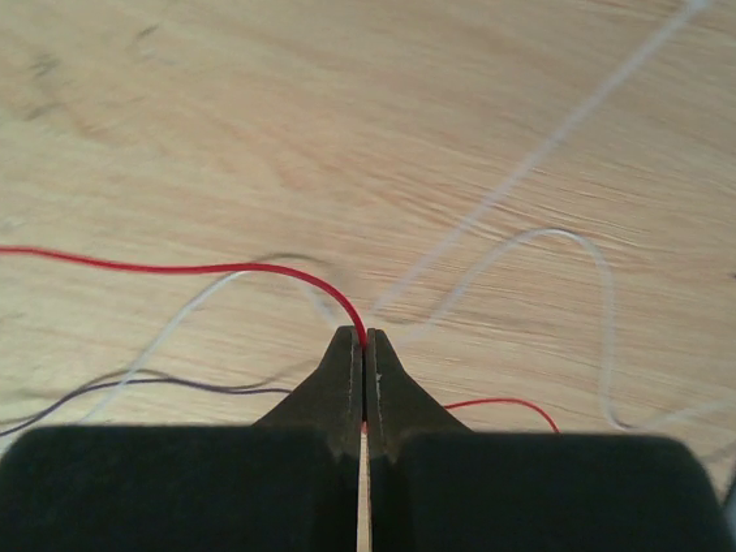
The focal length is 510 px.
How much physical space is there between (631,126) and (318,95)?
0.167 meters

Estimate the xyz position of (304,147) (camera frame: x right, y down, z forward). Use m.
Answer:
(-0.030, -0.061, 0.246)

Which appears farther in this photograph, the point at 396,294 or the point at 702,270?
the point at 702,270

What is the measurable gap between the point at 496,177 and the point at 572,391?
14.0 centimetres

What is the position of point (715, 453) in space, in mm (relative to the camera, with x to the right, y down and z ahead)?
(237, 121, 338)

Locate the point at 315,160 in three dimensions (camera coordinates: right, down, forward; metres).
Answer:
(-0.025, -0.056, 0.248)

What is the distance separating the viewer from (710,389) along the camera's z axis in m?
0.323

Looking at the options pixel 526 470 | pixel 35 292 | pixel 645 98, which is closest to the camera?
pixel 526 470

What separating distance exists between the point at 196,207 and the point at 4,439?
6.02 inches

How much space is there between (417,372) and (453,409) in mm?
34

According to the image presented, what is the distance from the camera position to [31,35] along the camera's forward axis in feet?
0.711

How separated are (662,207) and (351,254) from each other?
0.179 m

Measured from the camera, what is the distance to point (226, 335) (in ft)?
0.863

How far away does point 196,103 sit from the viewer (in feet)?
0.766

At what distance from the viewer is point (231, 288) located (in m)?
0.258

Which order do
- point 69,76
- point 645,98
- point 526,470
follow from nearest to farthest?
point 526,470 → point 69,76 → point 645,98

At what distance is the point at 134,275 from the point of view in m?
0.248

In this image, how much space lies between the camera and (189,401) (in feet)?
0.882

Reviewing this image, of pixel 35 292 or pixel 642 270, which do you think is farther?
pixel 642 270

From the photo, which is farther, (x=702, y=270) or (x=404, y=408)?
(x=702, y=270)

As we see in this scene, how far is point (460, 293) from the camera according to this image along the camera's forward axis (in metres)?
0.278

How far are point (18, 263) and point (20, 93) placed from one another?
0.249 ft

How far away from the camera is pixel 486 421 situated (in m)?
0.302
